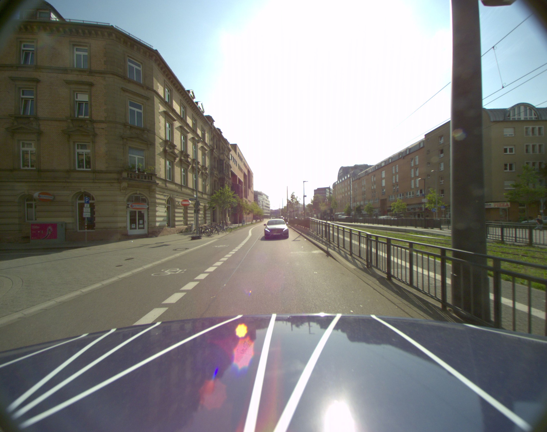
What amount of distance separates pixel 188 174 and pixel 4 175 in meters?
13.0

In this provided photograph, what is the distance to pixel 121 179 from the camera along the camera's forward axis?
47.5ft

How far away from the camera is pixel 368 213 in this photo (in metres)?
70.8

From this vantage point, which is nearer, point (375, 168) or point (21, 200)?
point (21, 200)

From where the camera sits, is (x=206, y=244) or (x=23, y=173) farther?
(x=23, y=173)

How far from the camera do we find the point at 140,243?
13.6 metres

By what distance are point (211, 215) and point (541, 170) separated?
4947 cm

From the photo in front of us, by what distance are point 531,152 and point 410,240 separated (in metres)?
39.7

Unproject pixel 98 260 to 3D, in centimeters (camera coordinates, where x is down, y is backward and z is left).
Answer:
(185, -841, 773)

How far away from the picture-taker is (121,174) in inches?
577

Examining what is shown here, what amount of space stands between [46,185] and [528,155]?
192 feet

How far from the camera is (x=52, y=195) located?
14.1 meters

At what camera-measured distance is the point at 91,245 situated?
43.3ft

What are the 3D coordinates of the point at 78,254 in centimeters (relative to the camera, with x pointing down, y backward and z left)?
(195, -1037, 1059)

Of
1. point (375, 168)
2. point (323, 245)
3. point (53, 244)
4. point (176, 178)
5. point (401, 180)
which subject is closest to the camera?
point (323, 245)

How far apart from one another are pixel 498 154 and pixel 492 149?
43.1 inches

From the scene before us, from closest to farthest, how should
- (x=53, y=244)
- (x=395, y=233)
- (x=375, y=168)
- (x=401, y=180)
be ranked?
1. (x=53, y=244)
2. (x=395, y=233)
3. (x=401, y=180)
4. (x=375, y=168)

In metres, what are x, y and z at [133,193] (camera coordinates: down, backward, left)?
(-2.01, -15.38, 11.32)

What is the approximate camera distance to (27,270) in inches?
277

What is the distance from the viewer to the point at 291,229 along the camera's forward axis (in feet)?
79.6

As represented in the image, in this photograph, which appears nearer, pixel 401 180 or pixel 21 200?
pixel 21 200

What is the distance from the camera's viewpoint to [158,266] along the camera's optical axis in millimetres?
7169

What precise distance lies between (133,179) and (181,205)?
5.85 metres
